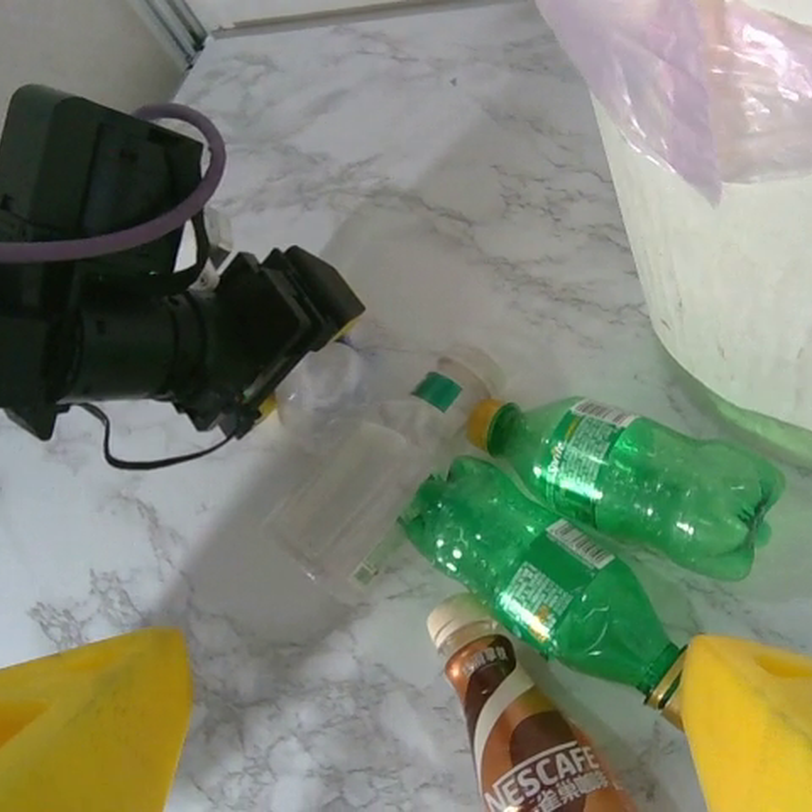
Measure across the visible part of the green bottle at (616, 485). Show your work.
Actual span ≈ 5.7 cm
Endpoints: (602, 531), (639, 418)
Apparent span = √((639 − 602)² + (531 − 418)²) = 119 px
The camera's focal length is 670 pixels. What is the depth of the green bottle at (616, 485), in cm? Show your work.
Distance = focal length × actual span ÷ apparent span = 670 × 5.7 ÷ 119 = 32.1 cm
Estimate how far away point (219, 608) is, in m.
0.419
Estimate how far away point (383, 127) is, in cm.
56.2
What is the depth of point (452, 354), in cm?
40.0
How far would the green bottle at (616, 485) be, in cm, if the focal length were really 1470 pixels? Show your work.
Distance = focal length × actual span ÷ apparent span = 1470 × 5.7 ÷ 119 = 70.4 cm
